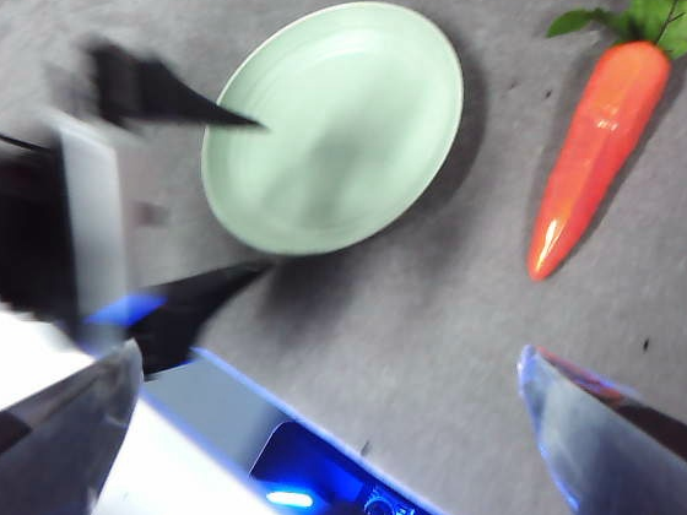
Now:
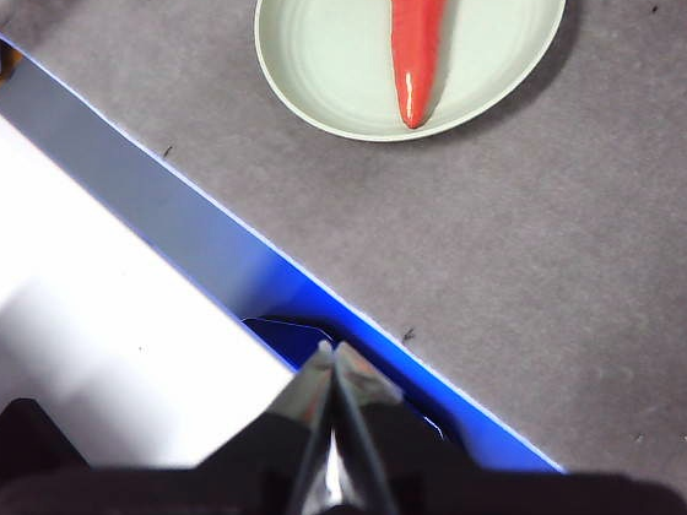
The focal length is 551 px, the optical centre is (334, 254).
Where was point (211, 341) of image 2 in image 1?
[188, 477]
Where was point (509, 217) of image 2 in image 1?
[444, 314]
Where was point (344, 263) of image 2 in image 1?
[300, 381]
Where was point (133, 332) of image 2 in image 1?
[119, 478]
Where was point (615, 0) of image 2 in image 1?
[511, 93]
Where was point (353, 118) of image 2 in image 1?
[294, 241]
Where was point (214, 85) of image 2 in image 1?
[174, 229]
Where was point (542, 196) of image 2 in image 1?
[471, 289]
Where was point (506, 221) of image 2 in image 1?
[441, 318]
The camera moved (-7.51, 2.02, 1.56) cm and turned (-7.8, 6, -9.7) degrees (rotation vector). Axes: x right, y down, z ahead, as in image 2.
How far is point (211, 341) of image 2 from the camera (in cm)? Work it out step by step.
Same point in image 1: (188, 477)
Lens distortion: small
Without the rotation = (188, 477) rotated by (7.8, -6, 9.7) degrees = (102, 369)
Disparity in x = 102 - 211 = -109 px
Pixels from centre = 102 - 334 = -232 px
Depth = (focal length × move right - pixels from centre × move ahead) / disparity = (551 × (-7.51) - (-232) × 1.56) / (-109) = (-4138.01 - (-361.92)) / (-109) = -3776.09 / (-109) = 34.6 cm
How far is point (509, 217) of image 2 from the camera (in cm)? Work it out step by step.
Same point in image 1: (444, 314)
Lens distortion: small
Without the rotation = (444, 314) rotated by (7.8, -6, 9.7) degrees = (380, 251)
Disparity in x = 380 - 509 = -129 px
Pixels from centre = 380 - 334 = 46 px
Depth = (focal length × move right - pixels from centre × move ahead) / disparity = (551 × (-7.51) - 46 × 1.56) / (-129) = (-4138.01 - 71.76) / (-129) = -4209.77 / (-129) = 32.6 cm
